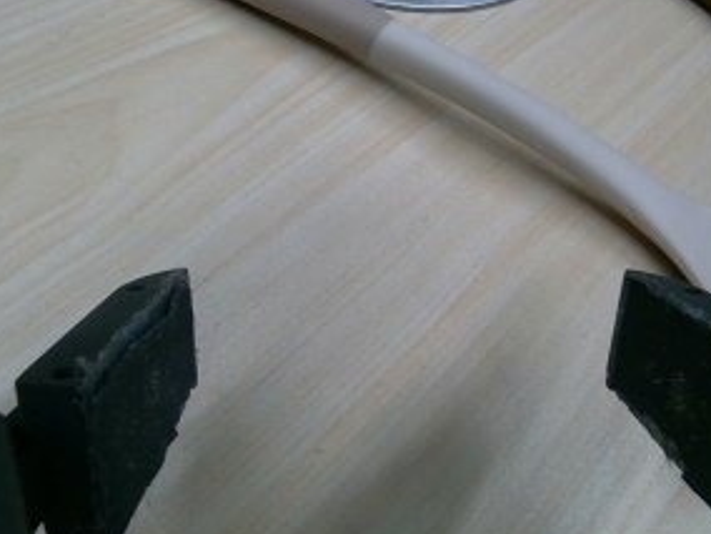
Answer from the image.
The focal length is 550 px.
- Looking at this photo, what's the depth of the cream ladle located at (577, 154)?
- 154 millimeters
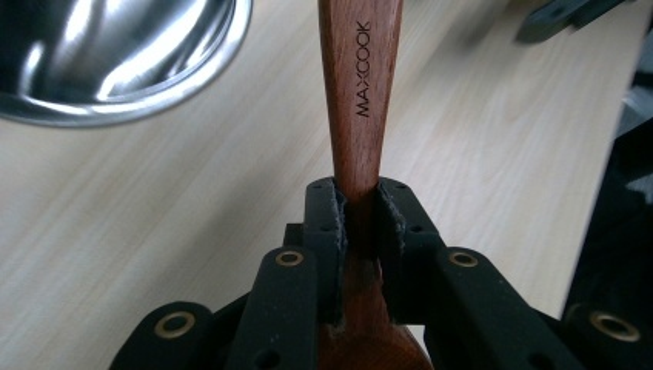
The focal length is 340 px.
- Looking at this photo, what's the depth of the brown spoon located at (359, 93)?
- 85 millimeters
